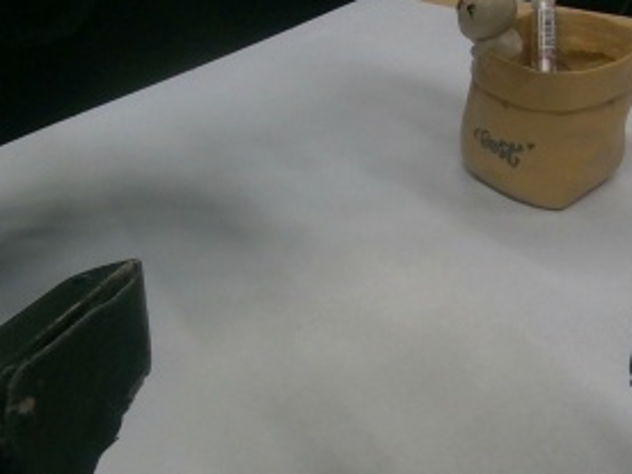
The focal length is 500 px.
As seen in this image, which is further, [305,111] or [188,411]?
[305,111]

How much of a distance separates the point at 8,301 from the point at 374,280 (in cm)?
21.0

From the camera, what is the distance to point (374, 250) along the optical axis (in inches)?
10.30

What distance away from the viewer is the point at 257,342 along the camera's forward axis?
0.230 m

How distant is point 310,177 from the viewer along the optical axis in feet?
1.074

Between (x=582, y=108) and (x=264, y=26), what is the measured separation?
2.901ft

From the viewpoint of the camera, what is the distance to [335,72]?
447 millimetres

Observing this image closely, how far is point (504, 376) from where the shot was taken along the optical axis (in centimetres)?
19.1

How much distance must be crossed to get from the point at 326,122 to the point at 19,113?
27.35 inches

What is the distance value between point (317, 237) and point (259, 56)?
30.7cm

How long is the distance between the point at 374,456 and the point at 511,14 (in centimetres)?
20.4

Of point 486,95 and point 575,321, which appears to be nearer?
point 575,321

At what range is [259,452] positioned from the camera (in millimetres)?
189

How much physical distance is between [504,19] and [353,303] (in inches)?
5.94

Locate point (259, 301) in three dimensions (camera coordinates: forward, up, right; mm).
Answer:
(250, -32, -28)

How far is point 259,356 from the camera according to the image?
0.733ft

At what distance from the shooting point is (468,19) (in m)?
0.235

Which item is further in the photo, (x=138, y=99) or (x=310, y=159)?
(x=138, y=99)

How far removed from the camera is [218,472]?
0.186 meters

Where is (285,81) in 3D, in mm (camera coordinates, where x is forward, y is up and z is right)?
(454, 140, -27)

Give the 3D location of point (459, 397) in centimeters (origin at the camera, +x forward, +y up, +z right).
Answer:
(18.9, -6.2, 5.6)

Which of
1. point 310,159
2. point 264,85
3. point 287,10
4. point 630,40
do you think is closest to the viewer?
point 630,40

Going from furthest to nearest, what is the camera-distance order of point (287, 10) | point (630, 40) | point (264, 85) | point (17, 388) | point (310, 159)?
point (287, 10) → point (264, 85) → point (310, 159) → point (630, 40) → point (17, 388)
